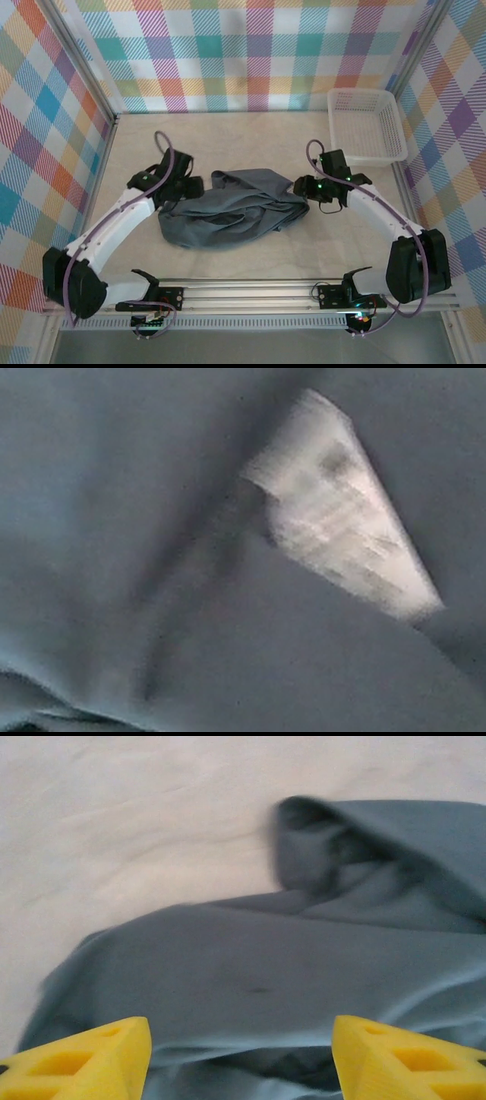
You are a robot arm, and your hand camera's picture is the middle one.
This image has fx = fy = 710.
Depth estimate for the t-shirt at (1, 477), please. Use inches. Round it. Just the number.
7
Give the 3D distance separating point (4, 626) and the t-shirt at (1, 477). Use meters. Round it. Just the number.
0.04
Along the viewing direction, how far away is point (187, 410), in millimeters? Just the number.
175
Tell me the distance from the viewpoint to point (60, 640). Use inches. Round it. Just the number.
7
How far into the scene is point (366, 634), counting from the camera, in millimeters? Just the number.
162
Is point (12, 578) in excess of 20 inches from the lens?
no
